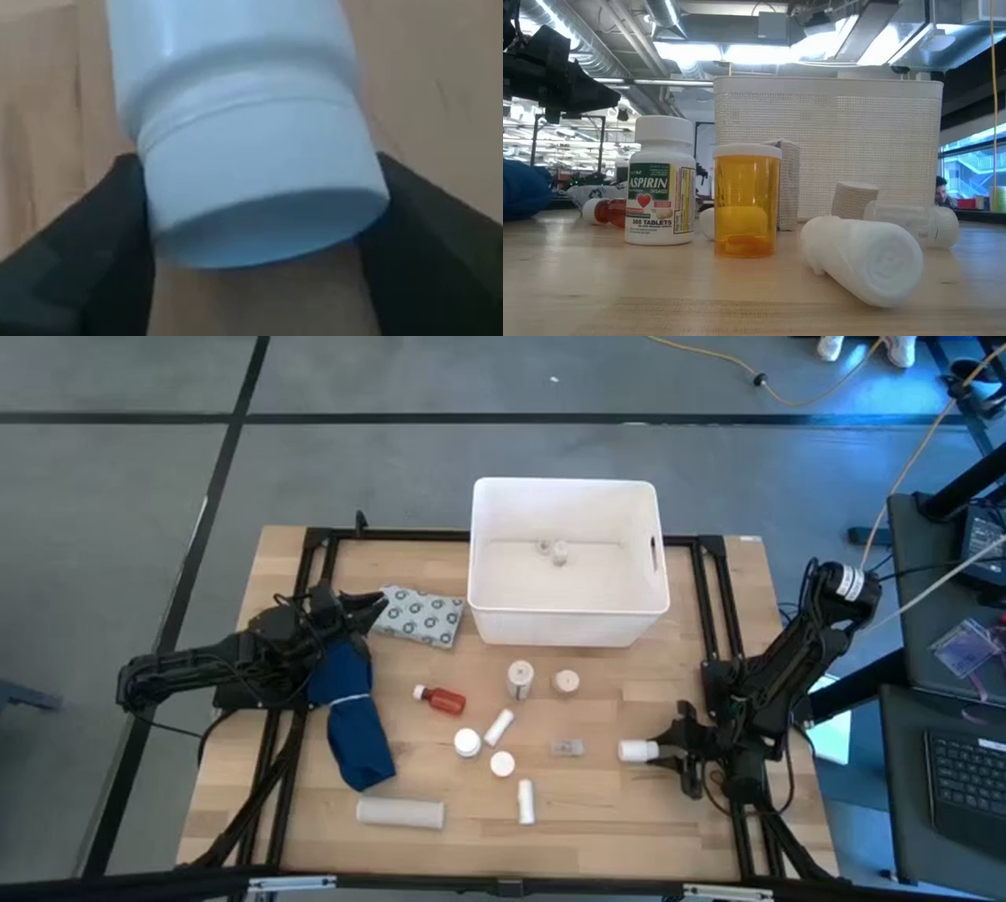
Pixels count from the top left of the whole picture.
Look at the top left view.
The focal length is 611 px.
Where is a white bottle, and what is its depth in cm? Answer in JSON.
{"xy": [232, 31], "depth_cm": 8.4}
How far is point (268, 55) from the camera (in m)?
0.084
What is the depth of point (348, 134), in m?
0.082
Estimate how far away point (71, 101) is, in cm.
13.2
